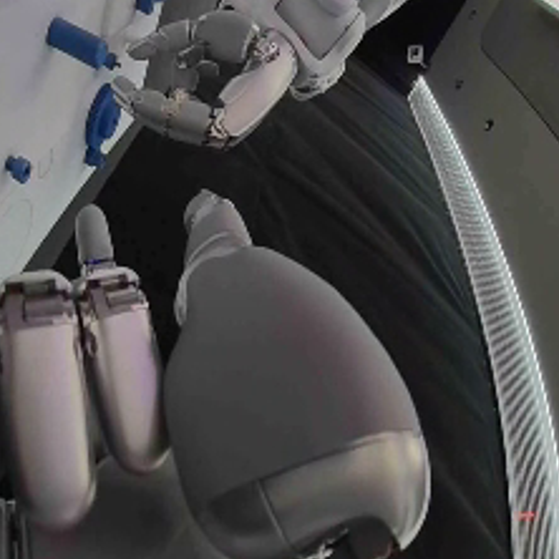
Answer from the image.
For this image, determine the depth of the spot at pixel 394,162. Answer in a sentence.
From the lens, the spot at pixel 394,162 is about 1.90 m away.

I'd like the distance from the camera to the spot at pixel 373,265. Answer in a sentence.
The spot at pixel 373,265 sits 1.28 m from the camera.

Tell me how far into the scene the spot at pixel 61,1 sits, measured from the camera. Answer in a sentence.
In camera coordinates, the spot at pixel 61,1 has a depth of 0.15 m.

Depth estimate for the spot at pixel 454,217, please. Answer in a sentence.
The estimated depth of the spot at pixel 454,217 from the camera is 1.99 m.

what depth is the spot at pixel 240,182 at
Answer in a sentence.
Looking through the camera, the spot at pixel 240,182 is about 1.05 m away.

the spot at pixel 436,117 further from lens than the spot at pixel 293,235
yes

